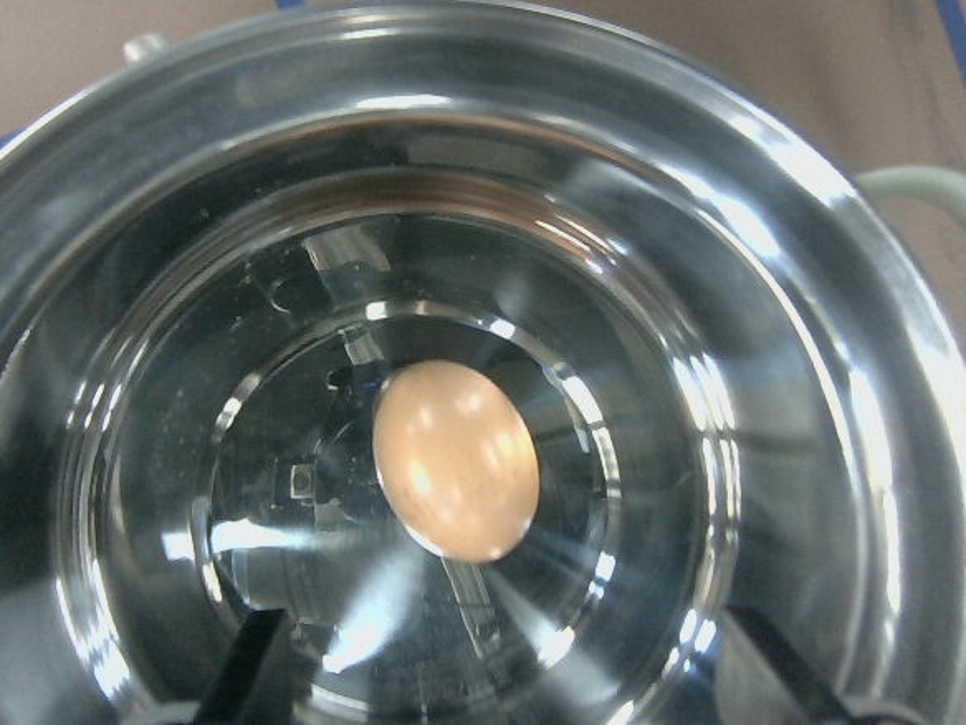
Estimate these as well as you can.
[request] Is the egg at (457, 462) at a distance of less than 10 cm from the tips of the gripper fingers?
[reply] Yep.
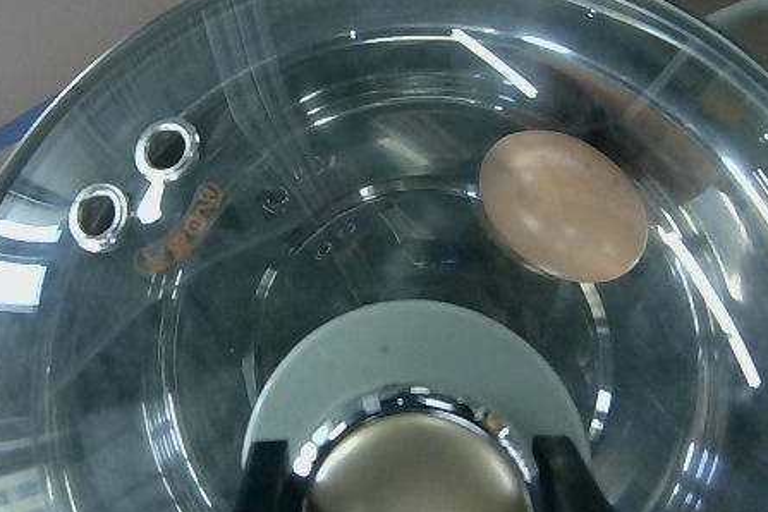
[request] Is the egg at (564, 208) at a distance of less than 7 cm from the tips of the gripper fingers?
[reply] Nope.
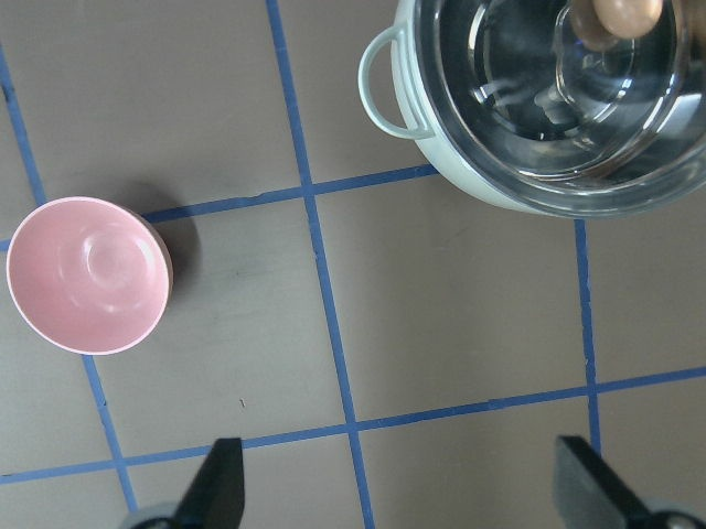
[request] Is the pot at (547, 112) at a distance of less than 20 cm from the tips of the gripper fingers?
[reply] Nope.
